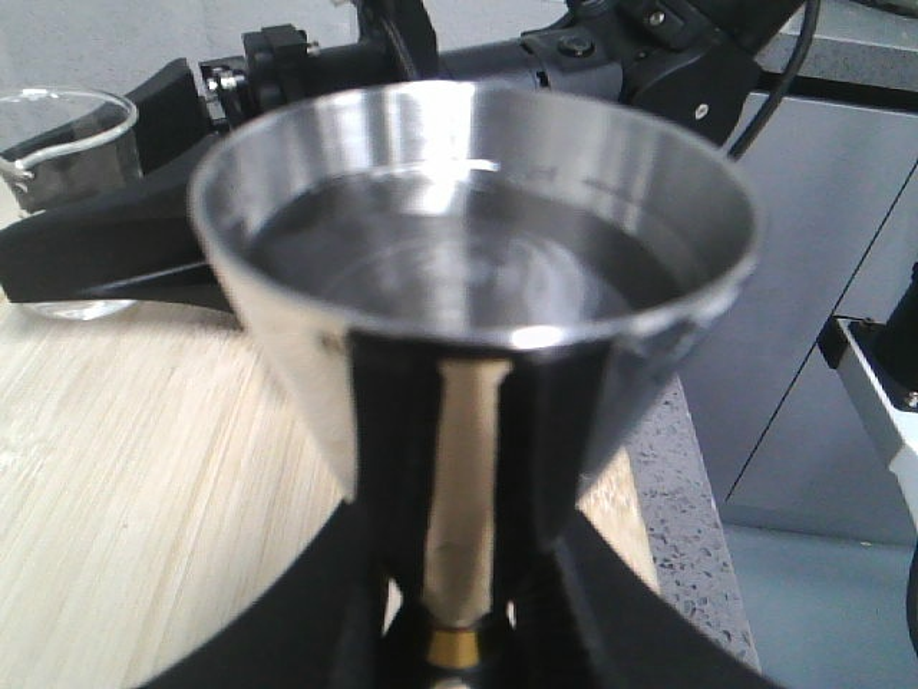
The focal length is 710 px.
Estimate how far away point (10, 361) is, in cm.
21.6
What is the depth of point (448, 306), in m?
0.099
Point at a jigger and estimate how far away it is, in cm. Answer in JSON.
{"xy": [474, 272], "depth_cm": 10.2}
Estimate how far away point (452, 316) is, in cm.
9.8
